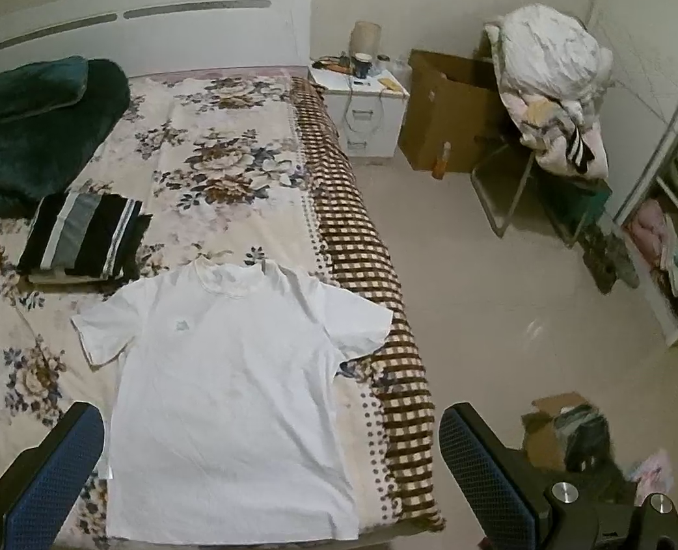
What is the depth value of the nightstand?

About 1.79 meters

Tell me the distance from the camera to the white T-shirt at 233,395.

About 0.76 meters

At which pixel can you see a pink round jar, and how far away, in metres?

No pink round jar visible

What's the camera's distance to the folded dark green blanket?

About 0.95 meters

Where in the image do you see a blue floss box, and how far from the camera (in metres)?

No blue floss box in this image

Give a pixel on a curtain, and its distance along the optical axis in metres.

No curtain in this image

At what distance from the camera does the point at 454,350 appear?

About 1.56 meters

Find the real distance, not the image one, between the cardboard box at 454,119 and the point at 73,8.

About 1.94 meters

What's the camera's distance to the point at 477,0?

About 1.72 meters

